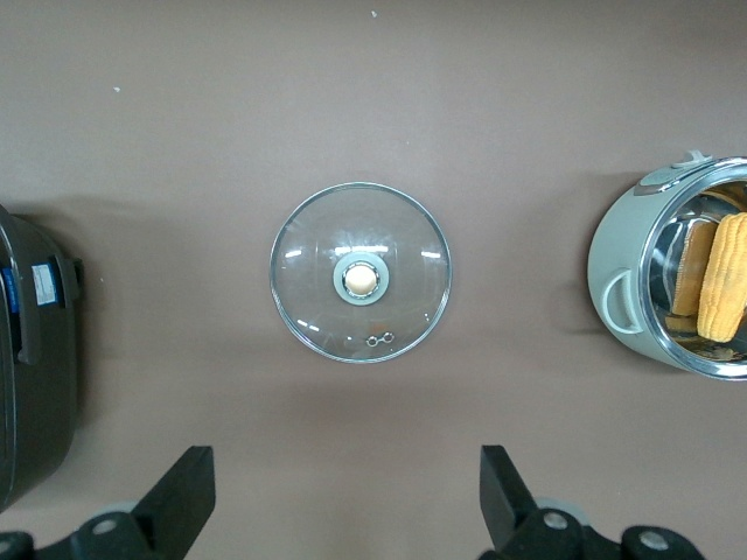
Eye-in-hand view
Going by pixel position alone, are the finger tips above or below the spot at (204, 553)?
above
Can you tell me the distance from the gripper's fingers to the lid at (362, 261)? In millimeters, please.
405 millimeters
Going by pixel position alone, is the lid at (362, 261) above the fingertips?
yes
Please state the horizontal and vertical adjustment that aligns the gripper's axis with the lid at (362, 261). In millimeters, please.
9 millimeters to the left; 56 millimeters up
